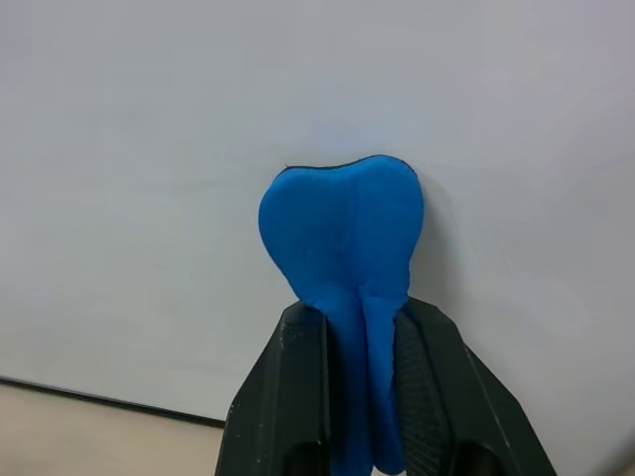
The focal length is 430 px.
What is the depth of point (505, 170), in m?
0.089
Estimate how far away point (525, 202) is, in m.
0.092
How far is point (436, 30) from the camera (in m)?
0.078
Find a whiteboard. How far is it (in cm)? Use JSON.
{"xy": [460, 98], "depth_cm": 8.4}
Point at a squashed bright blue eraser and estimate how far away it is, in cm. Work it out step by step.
Location: (339, 226)
Edges: (334, 167), (375, 465)
Size in the image = sqrt((375 - 334)^2 + (465 - 167)^2) = 301 px
Real size: about 6.2 cm
Depth = focal length * real size / size in the image = 430 * 6.2 / 301 = 8.9 cm
